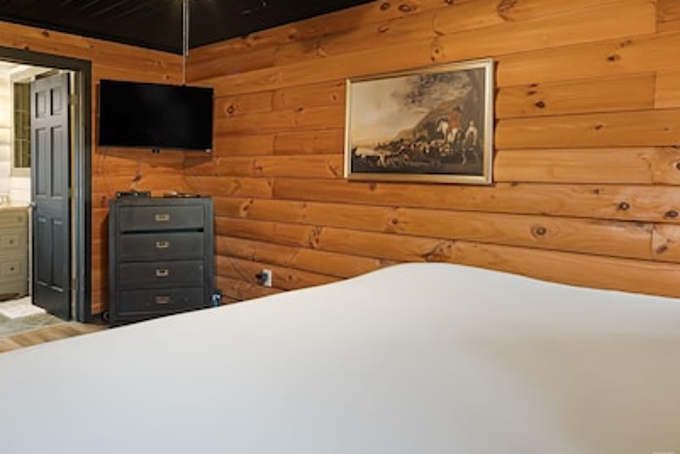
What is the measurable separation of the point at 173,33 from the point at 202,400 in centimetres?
356

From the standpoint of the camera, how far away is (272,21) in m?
3.62

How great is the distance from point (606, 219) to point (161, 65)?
137 inches

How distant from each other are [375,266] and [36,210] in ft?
9.96

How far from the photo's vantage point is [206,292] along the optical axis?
395cm

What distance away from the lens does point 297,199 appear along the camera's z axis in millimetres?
3673

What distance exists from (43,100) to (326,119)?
8.15 feet

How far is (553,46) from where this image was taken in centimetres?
260

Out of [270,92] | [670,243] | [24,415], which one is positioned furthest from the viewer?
[270,92]

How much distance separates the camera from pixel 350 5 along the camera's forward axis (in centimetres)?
331

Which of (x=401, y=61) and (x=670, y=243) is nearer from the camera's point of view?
(x=670, y=243)

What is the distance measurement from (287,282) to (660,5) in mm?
2590

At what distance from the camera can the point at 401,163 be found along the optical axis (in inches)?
123

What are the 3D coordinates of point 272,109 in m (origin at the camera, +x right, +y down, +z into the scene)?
(-0.50, -0.86, 3.79)

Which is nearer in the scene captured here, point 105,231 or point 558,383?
point 558,383

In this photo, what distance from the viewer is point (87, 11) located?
3251 millimetres

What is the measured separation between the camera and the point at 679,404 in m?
1.08

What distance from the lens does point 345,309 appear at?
5.52 ft

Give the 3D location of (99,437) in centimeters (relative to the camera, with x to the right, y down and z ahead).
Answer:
(-39, 34, 84)

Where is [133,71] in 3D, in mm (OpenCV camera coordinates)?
(-1689, -1266, 4110)

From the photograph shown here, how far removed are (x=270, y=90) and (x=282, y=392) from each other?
308 cm

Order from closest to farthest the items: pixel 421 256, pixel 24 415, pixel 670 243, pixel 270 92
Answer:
pixel 24 415, pixel 670 243, pixel 421 256, pixel 270 92

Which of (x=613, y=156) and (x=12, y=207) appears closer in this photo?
(x=613, y=156)
